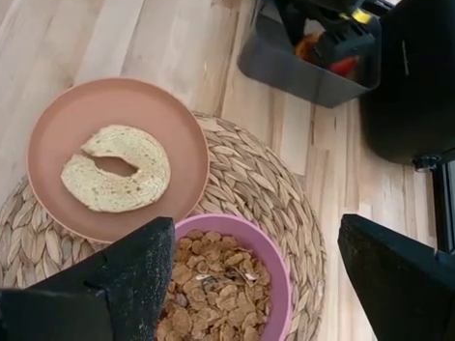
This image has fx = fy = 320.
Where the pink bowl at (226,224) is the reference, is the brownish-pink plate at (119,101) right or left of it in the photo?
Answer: left
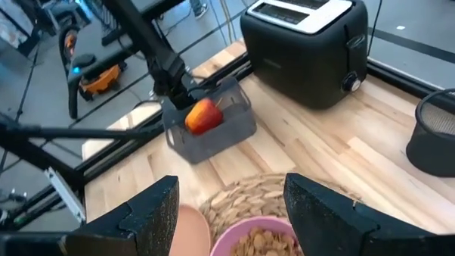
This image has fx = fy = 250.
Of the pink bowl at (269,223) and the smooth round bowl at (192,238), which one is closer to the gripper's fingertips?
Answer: pink bowl
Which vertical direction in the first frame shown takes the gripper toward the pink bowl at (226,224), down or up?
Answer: down
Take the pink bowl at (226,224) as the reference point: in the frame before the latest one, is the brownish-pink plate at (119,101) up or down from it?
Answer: up
